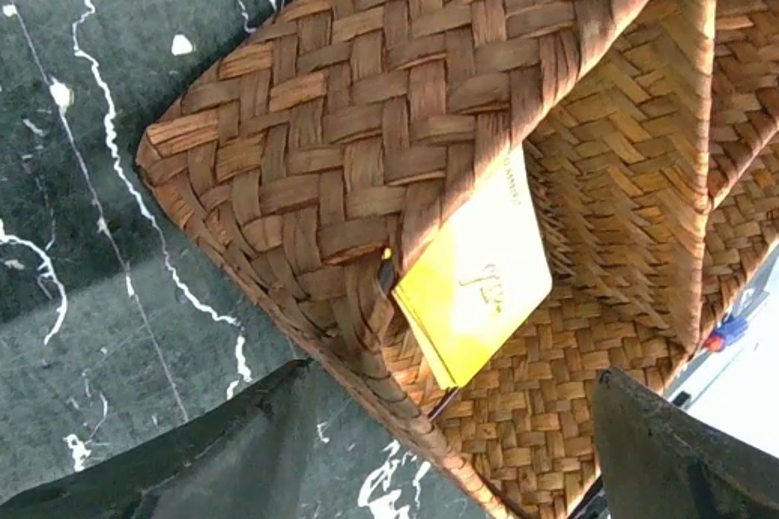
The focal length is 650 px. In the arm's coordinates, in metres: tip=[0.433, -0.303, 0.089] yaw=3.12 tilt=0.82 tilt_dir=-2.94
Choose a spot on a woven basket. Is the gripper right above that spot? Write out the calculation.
Woven basket: pixel (662, 54)
Spot straight below the gripper: (275, 245)
Gap right in the picture ~ 0.087 m
Gap up in the picture ~ 0.047 m
Picture right, in the arm's axes = (cos(yaw), sin(yaw)) = (cos(3.12), sin(3.12)) = (-1.000, 0.022)
Picture up, in the arm's axes = (-sin(yaw), cos(yaw)) = (-0.022, -1.000)
Move = gap right * picture right + gap up * picture up = 0.087 * (-1.000, 0.022) + 0.047 * (-0.022, -1.000) = (-0.088, -0.045) m
New position = tip + move = (0.433, -0.303) + (-0.088, -0.045) = (0.345, -0.348) m
Length of the move = sqrt((-0.088)**2 + (-0.045)**2) = 0.099 m
Lined up (within 0.02 m)? 0.099 >= 0.02, so no
